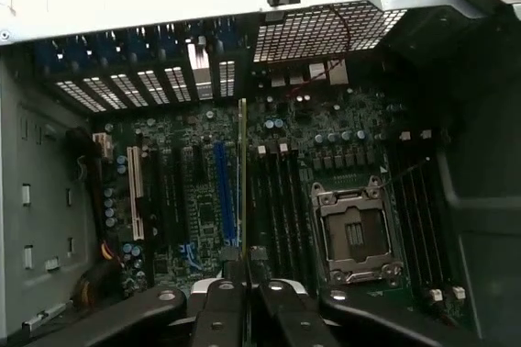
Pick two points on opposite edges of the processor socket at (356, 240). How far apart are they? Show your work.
Real span ≈ 8.2 cm
Edge pixels: (349, 190), (363, 281)
Apparent span = sqrt((363 - 349)^2 + (281 - 190)^2) = 92 px
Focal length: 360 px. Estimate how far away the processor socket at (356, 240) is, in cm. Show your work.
Distance from the camera = focal length * real span / apparent span = 360 * 8.2 / 92 = 32.1 cm
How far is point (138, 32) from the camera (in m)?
0.234
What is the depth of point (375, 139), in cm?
35.1
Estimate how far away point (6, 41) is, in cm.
21.1
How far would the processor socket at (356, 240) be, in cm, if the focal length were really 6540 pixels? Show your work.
Distance from the camera = focal length * real span / apparent span = 6540 * 8.2 / 92 = 582.9 cm
